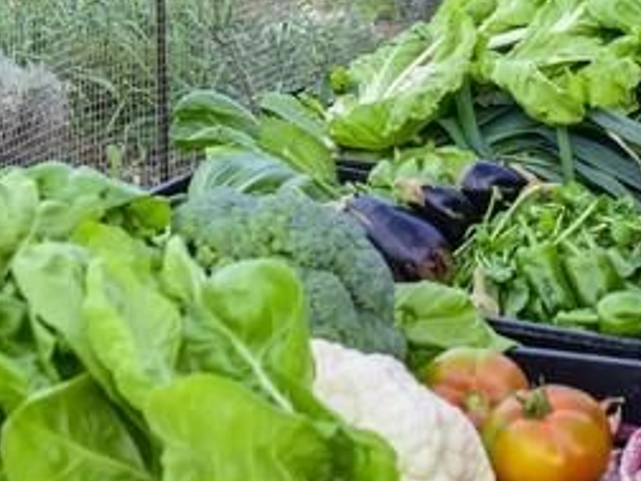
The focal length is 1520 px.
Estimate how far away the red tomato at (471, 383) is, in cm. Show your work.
Endpoints: (429, 362), (482, 427)
Physical size ~ 7.9 cm
Size in pixels = sqrt((482 - 429)**2 + (427 - 362)**2) = 84 px
Depth = focal length * physical size / size in pixels = 1520 * 7.9 / 84 = 143.0 cm
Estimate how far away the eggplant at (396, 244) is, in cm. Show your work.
Endpoints: (369, 195), (433, 279)
Physical size ~ 13.5 cm
Size in pixels = sqrt((433 - 369)**2 + (279 - 195)**2) = 106 px
Depth = focal length * physical size / size in pixels = 1520 * 13.5 / 106 = 193.6 cm
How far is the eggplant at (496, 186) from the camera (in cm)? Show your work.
Endpoints: (473, 215), (533, 176)
Physical size ~ 10.2 cm
Size in pixels = sqrt((533 - 473)**2 + (215 - 176)**2) = 72 px
Depth = focal length * physical size / size in pixels = 1520 * 10.2 / 72 = 215.3 cm
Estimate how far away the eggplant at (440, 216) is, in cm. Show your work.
Endpoints: (414, 187), (470, 231)
Physical size ~ 9.9 cm
Size in pixels = sqrt((470 - 414)**2 + (231 - 187)**2) = 71 px
Depth = focal length * physical size / size in pixels = 1520 * 9.9 / 71 = 211.9 cm
